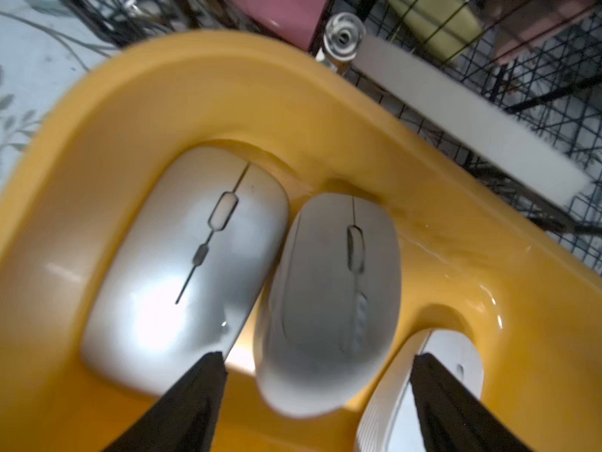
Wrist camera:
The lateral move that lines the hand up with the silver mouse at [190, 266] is 52 mm to the left.
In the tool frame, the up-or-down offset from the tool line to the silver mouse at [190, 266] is 30 mm up.
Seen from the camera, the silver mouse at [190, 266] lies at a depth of 98 mm.
